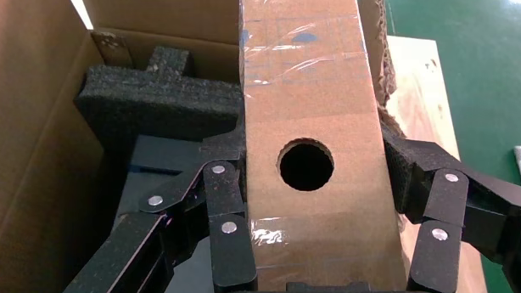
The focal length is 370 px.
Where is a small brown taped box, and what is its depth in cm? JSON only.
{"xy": [305, 79], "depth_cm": 13.9}
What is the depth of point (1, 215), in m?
0.302
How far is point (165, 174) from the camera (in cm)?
45.1
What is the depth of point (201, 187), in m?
0.115
